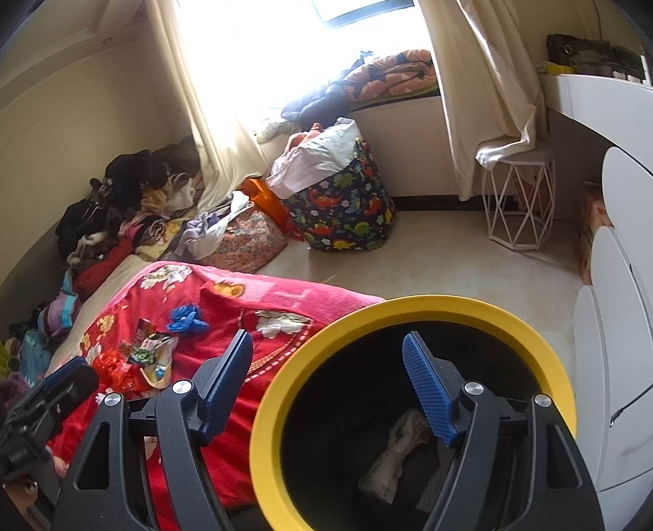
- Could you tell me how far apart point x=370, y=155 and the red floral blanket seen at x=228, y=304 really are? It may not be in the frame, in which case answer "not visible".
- 109.5 centimeters
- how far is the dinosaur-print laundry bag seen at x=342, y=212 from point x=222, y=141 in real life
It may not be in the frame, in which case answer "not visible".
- 108.3 centimeters
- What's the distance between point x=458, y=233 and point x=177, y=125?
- 236.5 centimeters
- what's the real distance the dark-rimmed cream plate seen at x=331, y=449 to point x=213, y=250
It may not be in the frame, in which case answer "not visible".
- not visible
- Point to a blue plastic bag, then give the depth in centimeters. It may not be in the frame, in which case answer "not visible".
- x=186, y=319, 36.0 centimeters
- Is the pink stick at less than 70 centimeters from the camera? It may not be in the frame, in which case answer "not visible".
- not visible
